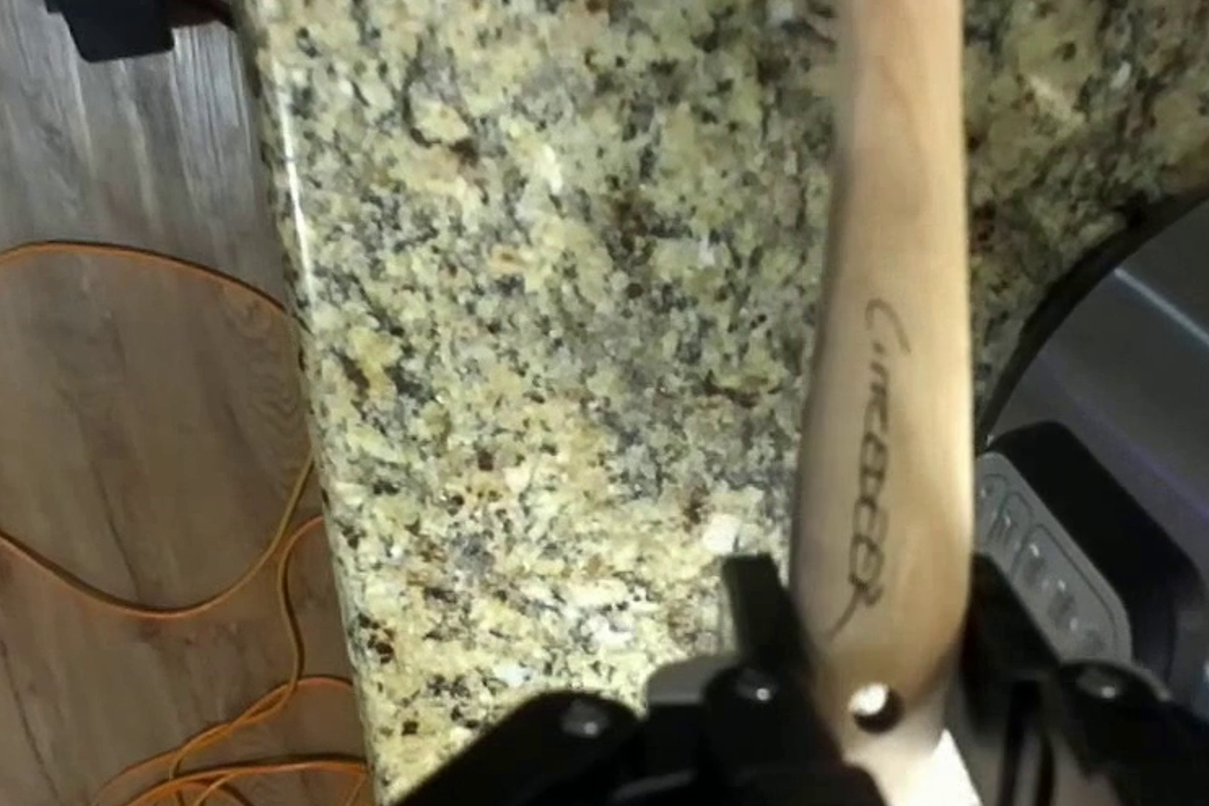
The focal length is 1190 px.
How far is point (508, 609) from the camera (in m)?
0.432
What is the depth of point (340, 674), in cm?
150.2
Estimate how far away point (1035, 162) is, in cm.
36.9
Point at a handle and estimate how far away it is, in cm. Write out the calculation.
Pixel: (881, 528)
Endpoints: (810, 367), (970, 378)
Size in pixels = √((970 − 810)² + (378 − 367)²) = 160 px
Real size ≈ 2.0 cm
Depth = focal length × real size / size in pixels = 1190 × 2.0 / 160 = 14.9 cm
